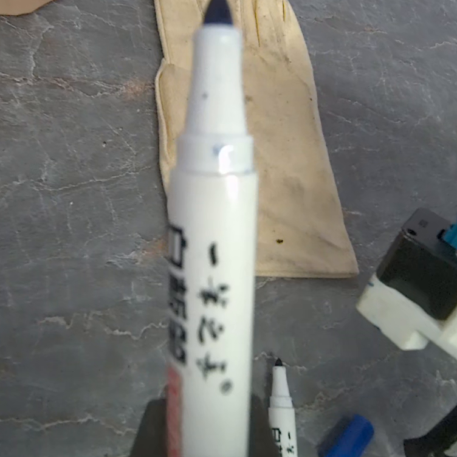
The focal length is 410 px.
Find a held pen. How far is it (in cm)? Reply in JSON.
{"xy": [211, 275], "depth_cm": 5.6}
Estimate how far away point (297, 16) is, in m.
0.368
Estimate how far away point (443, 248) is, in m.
0.163
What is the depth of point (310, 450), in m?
0.222
